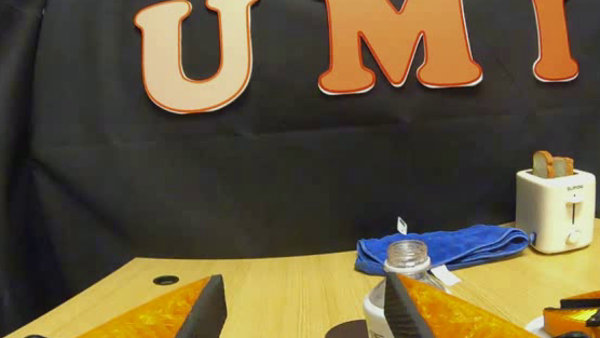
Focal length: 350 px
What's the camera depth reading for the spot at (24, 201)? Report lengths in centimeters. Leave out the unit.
63.6
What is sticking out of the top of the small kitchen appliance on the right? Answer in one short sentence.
Slices of bread are sticking out of the toaster.
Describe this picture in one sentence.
A robot gripper with orange-and-black fingers reaches over a light wooden table holding an open clear-necked bottle, a folded cloth and a toaster, with large letters on a black backdrop behind.
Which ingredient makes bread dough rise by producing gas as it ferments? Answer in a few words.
Yeast
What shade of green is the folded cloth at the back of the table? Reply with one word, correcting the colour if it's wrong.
Blue
